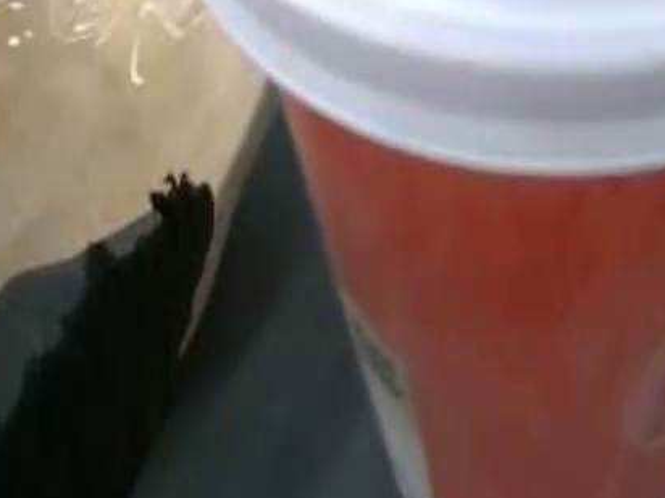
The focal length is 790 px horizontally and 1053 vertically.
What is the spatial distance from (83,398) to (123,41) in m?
0.225

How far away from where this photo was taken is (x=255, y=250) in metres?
0.295

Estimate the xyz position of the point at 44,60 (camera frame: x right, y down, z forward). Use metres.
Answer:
(-0.102, -0.052, 0.304)

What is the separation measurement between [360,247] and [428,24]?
0.118 feet

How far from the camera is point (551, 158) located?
0.062 meters

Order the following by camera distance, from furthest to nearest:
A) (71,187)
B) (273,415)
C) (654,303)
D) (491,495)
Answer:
(71,187) > (273,415) > (491,495) > (654,303)

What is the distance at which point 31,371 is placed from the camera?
8.8 centimetres

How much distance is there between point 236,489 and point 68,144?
0.118 meters

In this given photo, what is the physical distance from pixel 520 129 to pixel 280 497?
0.640 ft

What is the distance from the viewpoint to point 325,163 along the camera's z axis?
0.290 feet

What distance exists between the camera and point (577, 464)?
0.355ft

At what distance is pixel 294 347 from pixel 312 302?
0.048ft

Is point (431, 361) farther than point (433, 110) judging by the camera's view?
Yes

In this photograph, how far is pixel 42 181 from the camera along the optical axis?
11.64 inches

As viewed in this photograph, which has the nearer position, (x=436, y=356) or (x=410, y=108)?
(x=410, y=108)

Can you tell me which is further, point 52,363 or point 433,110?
point 52,363

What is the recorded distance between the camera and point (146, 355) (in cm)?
10.8

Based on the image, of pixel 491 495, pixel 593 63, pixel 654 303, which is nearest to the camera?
pixel 593 63

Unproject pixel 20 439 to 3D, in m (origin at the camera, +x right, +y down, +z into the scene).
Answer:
(-0.030, 0.014, 0.085)

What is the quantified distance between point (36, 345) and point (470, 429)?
0.176 ft

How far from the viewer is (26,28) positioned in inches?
11.90

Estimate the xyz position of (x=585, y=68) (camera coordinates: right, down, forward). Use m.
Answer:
(0.019, -0.010, 0.058)

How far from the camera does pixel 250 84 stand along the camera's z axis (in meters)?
0.243
